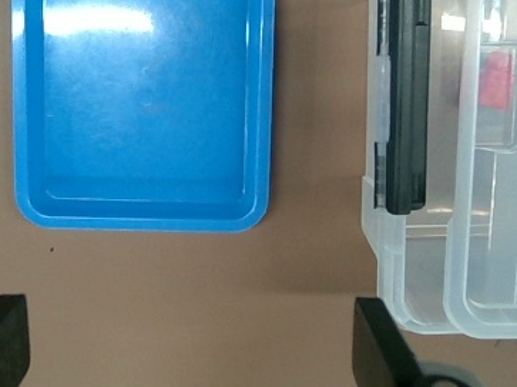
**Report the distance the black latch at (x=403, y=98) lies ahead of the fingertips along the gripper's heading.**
25.5 cm.

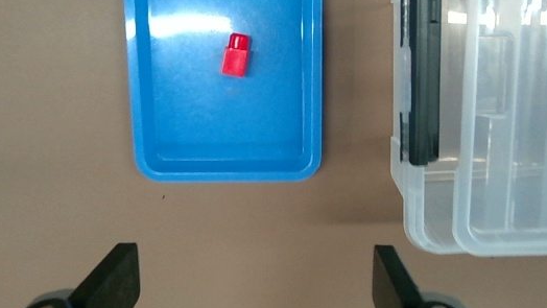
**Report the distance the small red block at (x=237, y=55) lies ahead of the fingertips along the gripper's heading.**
39.4 cm.

